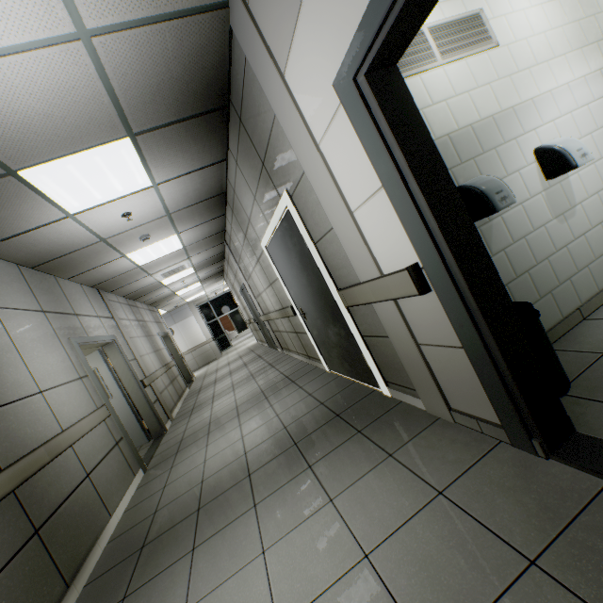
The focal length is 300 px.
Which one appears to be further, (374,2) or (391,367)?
(391,367)

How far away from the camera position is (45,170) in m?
2.68

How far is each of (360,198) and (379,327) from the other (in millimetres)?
1082

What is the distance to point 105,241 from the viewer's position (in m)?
4.58

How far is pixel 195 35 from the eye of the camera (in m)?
2.18

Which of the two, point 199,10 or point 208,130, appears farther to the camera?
point 208,130

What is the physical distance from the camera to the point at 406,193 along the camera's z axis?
1483 millimetres

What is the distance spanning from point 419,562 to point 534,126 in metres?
3.28

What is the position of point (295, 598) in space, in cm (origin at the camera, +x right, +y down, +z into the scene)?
(-3, 144, 146)

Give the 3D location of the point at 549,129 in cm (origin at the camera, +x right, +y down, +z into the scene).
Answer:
(217, -150, 263)

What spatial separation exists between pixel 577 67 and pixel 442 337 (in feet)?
10.1

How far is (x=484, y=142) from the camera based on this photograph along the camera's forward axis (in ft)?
7.98

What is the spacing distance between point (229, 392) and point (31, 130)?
5496 mm

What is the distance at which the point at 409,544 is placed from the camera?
144cm

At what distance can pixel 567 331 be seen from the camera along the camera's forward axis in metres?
2.46

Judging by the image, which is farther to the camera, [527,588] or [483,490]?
[483,490]

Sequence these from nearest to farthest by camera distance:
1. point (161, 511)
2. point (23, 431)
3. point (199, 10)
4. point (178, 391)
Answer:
point (199, 10), point (23, 431), point (161, 511), point (178, 391)

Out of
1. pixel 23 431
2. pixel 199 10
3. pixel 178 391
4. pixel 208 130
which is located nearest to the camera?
pixel 199 10

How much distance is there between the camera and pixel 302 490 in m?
2.21

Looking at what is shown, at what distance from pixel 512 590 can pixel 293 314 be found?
3836 millimetres

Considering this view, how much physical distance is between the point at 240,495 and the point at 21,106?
10.9 ft

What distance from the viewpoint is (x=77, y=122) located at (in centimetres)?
238

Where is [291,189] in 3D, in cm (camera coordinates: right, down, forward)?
(-9, -101, 272)
